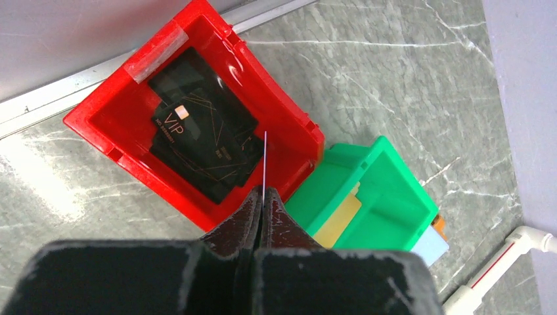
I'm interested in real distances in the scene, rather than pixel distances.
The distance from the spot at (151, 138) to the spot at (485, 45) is 48 centimeters.
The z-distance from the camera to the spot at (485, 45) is 42 centimeters.
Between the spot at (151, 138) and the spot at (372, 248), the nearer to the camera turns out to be the spot at (151, 138).
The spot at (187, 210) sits 20 centimeters from the camera.
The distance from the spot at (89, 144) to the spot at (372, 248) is 30 centimeters.
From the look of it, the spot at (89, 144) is 24 centimeters from the camera.
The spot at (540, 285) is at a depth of 57 centimeters.
